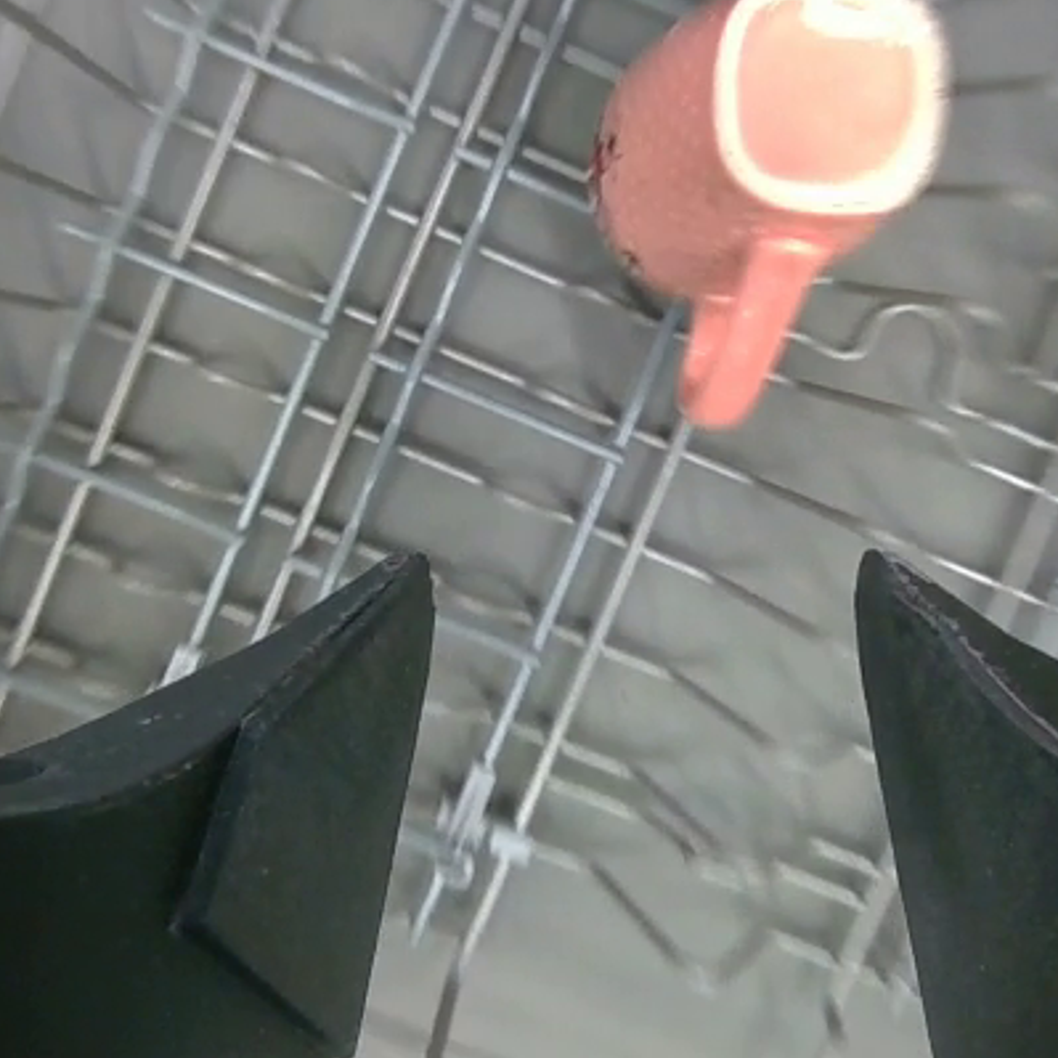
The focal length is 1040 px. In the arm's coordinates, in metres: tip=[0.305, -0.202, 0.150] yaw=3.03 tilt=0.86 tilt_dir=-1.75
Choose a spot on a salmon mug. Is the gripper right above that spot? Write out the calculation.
Salmon mug: pixel (794, 141)
Where the gripper would land: (610, 511)
Gap right in the picture ≈ 0.030 m
Gap up in the picture ≈ 0.073 m
Picture right, in the arm's axes = (cos(yaw), sin(yaw)) = (cos(3.03), sin(3.03)) = (-0.994, 0.111)
Picture up, in the arm's axes = (-sin(yaw), cos(yaw)) = (-0.111, -0.994)
Move = gap right × picture right + gap up × picture up = 0.030 × (-0.994, 0.111) + 0.073 × (-0.111, -0.994) = (-0.038, -0.069) m
Goal = tip + move = (0.305, -0.202) + (-0.038, -0.069) = (0.267, -0.271) m
Length of the move = √((-0.038)² + (-0.069)²) = 0.079 m
Lined up (within 0.02 m)? 0.079 ≥ 0.02, so no
